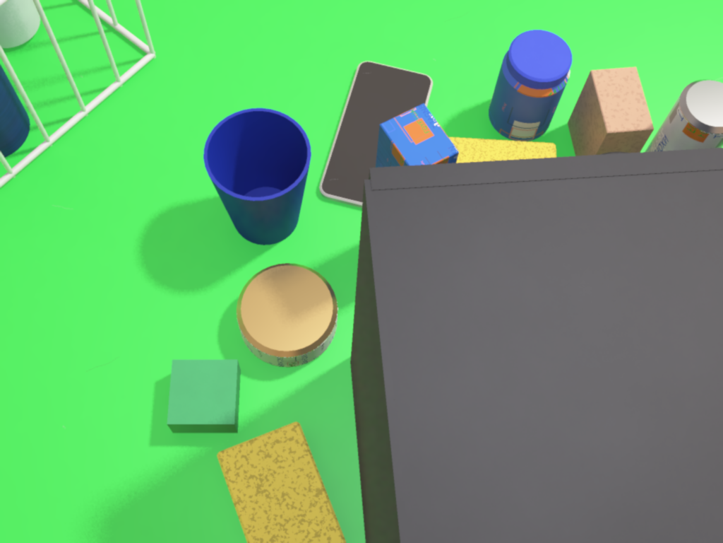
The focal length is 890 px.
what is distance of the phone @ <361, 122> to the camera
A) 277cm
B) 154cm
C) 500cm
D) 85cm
D
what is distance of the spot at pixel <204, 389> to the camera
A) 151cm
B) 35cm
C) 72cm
C
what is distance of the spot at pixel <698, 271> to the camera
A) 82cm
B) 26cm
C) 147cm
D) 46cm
D
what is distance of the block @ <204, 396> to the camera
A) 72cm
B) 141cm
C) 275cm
A
